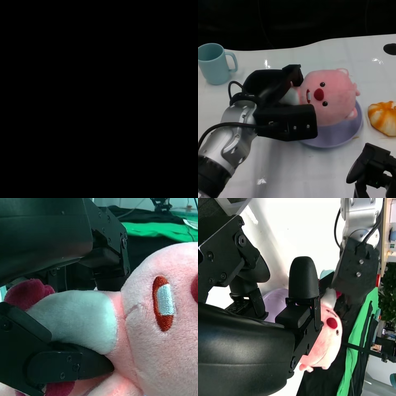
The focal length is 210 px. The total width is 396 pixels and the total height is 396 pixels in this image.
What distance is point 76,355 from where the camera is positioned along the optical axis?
0.321ft

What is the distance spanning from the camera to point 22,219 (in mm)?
67

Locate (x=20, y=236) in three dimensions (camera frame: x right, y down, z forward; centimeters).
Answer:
(-2.5, -1.9, 6.7)

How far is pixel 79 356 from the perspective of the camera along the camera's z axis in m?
0.099

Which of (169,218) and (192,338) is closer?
(192,338)

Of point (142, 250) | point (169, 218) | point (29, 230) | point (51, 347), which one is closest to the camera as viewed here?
point (29, 230)

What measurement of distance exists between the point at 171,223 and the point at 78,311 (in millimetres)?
1015

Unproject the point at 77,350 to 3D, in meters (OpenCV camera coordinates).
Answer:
(-0.010, 0.026, 0.101)

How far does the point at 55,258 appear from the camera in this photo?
0.263 feet

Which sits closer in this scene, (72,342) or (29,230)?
(29,230)

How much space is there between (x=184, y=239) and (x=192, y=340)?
29.63 inches

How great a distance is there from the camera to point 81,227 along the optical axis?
8.7cm

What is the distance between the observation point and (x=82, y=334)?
10.4 cm

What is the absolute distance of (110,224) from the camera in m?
0.131

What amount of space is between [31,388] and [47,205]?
71mm

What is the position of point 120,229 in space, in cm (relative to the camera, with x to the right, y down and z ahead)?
(1.4, -4.5, 14.4)

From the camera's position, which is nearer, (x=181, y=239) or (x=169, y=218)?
(x=181, y=239)

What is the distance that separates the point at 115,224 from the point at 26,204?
7.8 centimetres

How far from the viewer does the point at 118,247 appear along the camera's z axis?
0.137 meters

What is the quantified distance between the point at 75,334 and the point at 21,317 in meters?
0.029

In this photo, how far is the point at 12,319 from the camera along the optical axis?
0.083 meters

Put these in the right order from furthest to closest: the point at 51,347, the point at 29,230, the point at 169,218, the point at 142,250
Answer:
the point at 169,218, the point at 142,250, the point at 51,347, the point at 29,230
